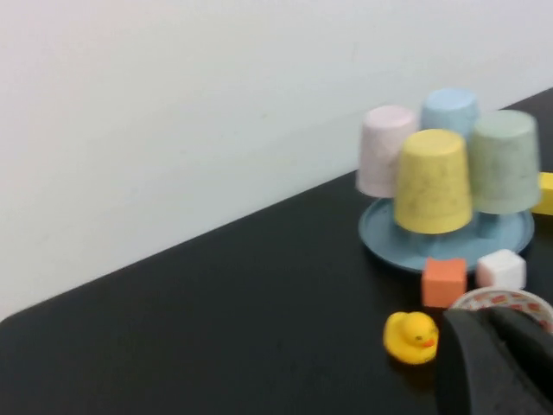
Between the point at column 437, row 184 and the point at column 47, row 254, the lens is nearest to the point at column 437, row 184.
Taking depth into account, the point at column 113, row 171 and the point at column 47, row 254 are 0.125 meters apart.
The straight-line distance between the point at column 260, row 307 and the point at column 421, row 127 is 0.288 meters.
Measured from the camera, the point at column 113, row 171 is 0.624 meters away.
From where the picture was taken, the point at column 260, row 307 is about 0.562 meters away.
From the lens, the point at column 73, row 304 is about 0.623 meters away.
Measured from the camera, the point at column 421, row 127 is 0.634 meters away.
